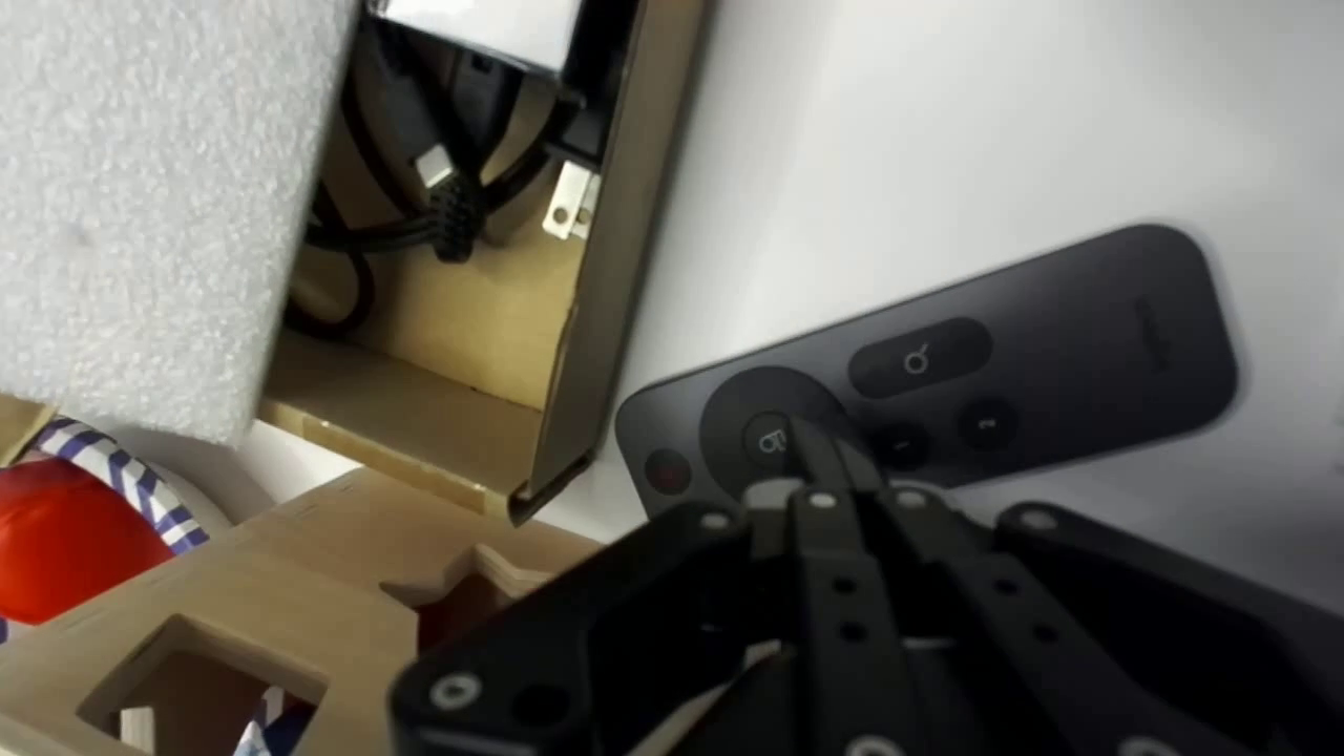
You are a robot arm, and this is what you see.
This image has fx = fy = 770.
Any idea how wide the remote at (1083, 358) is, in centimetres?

About 4.7 cm across.

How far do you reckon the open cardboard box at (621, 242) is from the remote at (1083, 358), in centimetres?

~10.8 cm

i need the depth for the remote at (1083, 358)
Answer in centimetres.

Roughly 17.2 cm.

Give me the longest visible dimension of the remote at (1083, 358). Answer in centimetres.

It's about 14.4 cm long.

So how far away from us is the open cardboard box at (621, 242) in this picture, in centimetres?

About 18.0 cm from the camera.

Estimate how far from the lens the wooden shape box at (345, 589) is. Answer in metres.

0.182 m or so.

